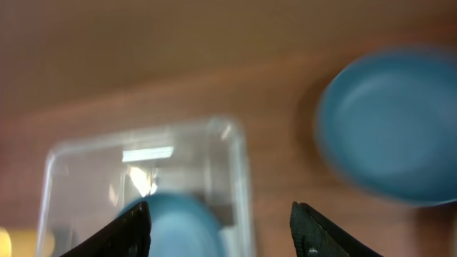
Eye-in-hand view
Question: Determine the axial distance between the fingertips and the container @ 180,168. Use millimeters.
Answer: It's 260 millimeters.

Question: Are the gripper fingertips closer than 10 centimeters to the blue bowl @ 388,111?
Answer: No

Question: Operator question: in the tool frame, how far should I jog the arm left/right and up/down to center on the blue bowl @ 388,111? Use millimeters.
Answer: Move 235 millimeters to the right and 46 millimeters down.

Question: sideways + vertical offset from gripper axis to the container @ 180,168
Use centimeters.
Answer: To center the container @ 180,168 on the tool axis, the gripper moves 8.0 centimeters to the left and 15.6 centimeters down.

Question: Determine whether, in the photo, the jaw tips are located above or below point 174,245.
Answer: In the photo, the jaw tips are above point 174,245.

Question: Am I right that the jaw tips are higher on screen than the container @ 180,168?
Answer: No.

